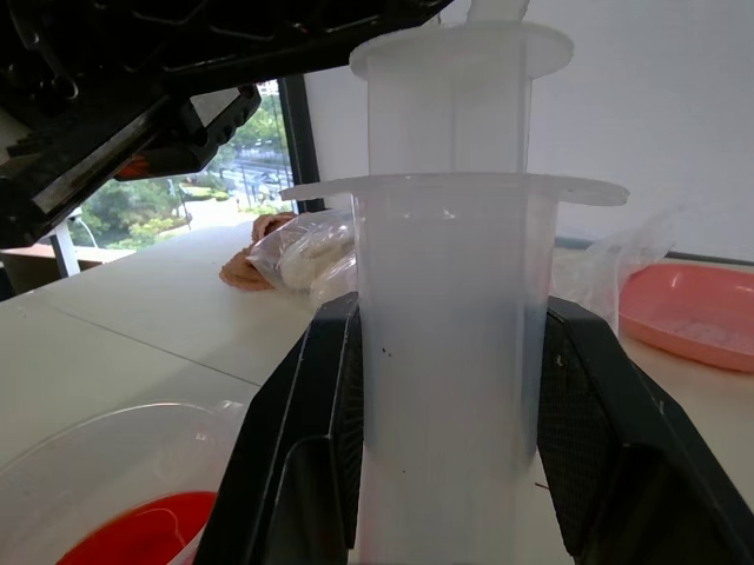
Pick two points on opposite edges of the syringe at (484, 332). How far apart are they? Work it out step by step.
True span: about 8.6 cm
Opposite edges: (421, 28), (519, 500)
Span in the image = sqrt((519 - 421)^2 + (500 - 28)^2) = 482 px
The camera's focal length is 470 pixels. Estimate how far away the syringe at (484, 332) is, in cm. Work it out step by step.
Distance = focal length * true span / span in the image = 470 * 8.6 / 482 = 8.4 cm
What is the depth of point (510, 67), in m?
0.07
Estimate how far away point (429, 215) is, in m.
0.07
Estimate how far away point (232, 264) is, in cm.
55.6
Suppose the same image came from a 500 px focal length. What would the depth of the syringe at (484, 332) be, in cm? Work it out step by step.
Distance = focal length * true span / span in the image = 500 * 8.6 / 482 = 8.9 cm
